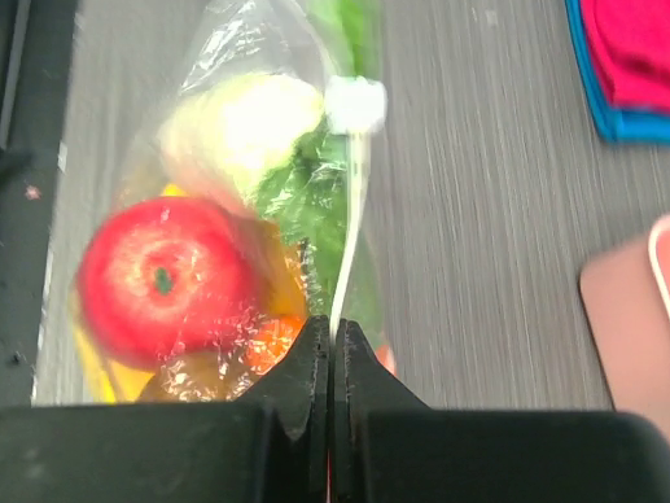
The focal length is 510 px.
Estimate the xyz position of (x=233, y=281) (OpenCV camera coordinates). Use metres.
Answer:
(-0.038, 0.012, 0.191)

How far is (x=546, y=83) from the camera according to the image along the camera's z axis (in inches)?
17.94

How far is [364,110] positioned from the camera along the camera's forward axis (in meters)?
0.14

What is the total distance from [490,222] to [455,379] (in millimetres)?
127

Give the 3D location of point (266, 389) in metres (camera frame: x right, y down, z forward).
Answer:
(-0.012, 0.025, 0.091)

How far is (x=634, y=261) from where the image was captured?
1.126 feet

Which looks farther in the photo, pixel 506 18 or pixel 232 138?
pixel 506 18

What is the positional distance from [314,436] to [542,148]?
42.7cm

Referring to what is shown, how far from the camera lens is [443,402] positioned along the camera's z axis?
0.35m

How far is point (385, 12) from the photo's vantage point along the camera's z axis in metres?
0.43

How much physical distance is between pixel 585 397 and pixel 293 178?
329 mm

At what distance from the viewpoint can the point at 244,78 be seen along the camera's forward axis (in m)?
0.18

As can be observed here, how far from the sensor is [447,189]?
398 mm

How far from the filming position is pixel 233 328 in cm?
18.6

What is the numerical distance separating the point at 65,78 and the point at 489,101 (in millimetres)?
326

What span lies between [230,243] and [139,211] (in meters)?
0.04

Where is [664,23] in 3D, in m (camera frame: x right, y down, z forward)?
(0.307, -0.212, 0.471)

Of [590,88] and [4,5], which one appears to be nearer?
[4,5]

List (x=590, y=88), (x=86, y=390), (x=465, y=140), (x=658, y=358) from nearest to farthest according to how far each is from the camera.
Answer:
1. (x=86, y=390)
2. (x=658, y=358)
3. (x=465, y=140)
4. (x=590, y=88)

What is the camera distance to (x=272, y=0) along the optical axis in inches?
6.74

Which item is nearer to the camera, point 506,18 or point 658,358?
point 658,358

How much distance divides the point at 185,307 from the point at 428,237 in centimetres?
23.3

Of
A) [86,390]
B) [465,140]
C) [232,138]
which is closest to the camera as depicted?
[232,138]
